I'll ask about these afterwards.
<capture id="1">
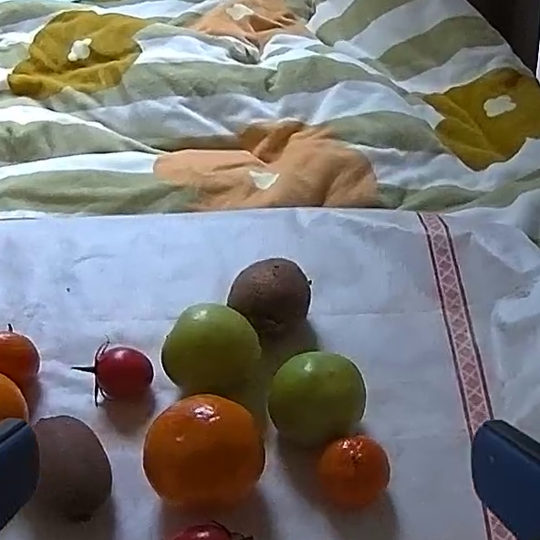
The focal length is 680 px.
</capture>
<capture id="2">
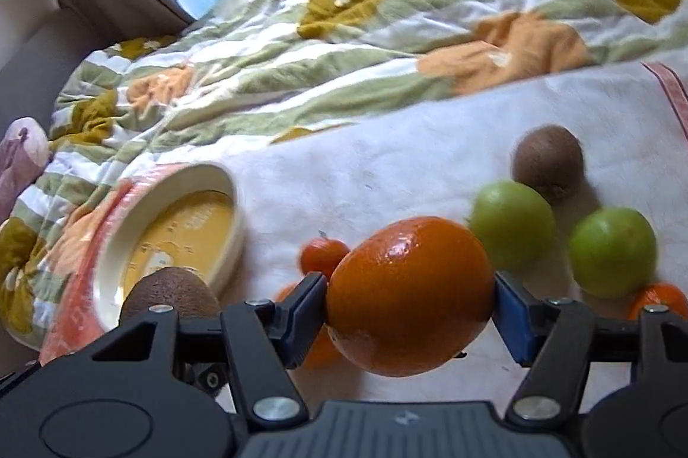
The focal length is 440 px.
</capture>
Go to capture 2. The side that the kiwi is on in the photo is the right.
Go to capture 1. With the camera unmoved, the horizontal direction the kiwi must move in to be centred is right.
